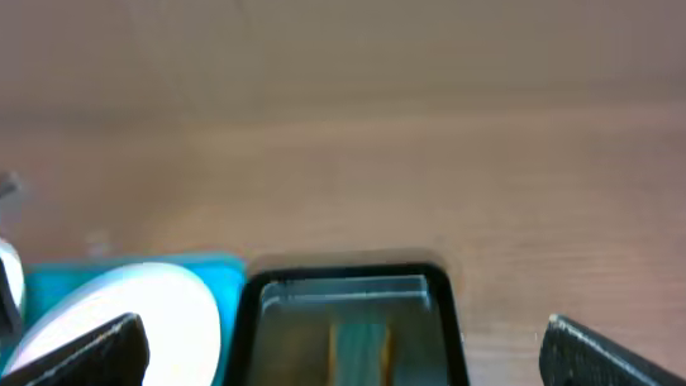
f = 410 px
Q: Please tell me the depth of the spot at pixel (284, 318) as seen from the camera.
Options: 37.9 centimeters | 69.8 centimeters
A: 37.9 centimeters
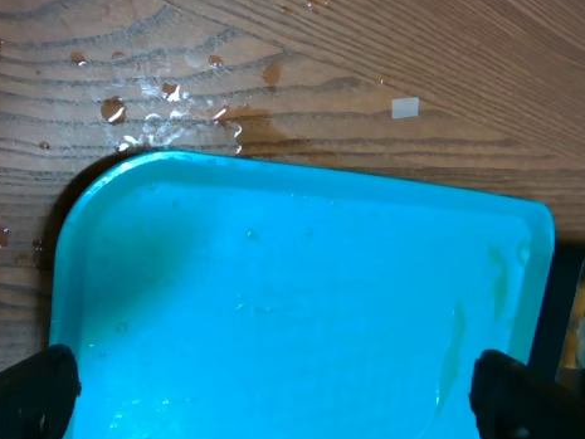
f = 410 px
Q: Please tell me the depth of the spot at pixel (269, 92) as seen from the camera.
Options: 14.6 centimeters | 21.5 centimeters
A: 21.5 centimeters
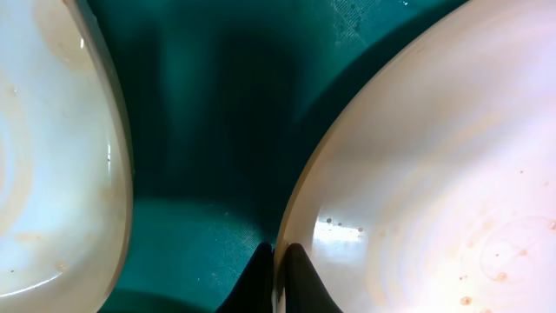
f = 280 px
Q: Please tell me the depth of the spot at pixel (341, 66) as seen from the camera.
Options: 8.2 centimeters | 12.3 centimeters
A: 8.2 centimeters
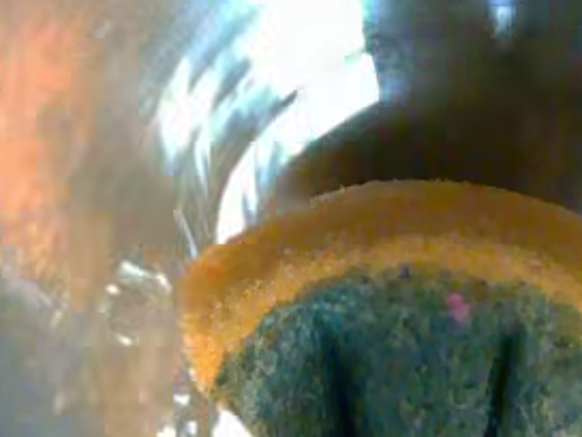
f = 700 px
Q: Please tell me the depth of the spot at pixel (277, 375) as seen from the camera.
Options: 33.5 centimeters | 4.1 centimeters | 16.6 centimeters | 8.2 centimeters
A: 8.2 centimeters
